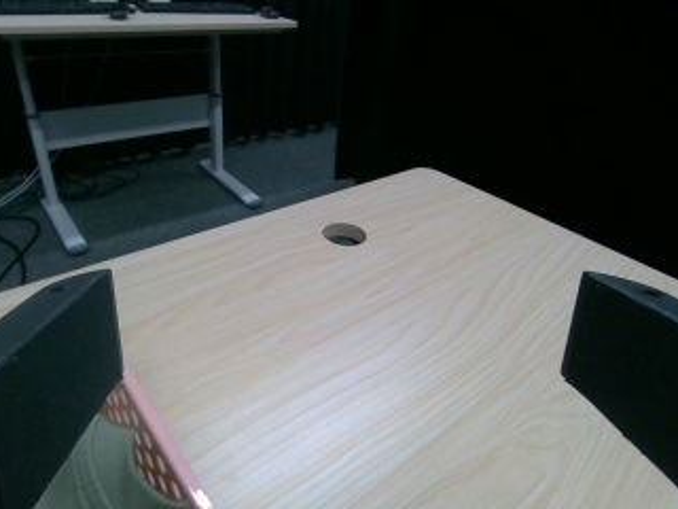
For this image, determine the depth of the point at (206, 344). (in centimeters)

About 36 centimeters.

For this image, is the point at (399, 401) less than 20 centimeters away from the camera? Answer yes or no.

No.

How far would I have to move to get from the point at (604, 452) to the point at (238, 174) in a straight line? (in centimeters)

About 211 centimeters.

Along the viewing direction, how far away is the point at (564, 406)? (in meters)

About 0.35 meters.

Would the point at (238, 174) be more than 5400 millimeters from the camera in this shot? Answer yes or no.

No.

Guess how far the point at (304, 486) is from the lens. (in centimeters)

About 27 centimeters.

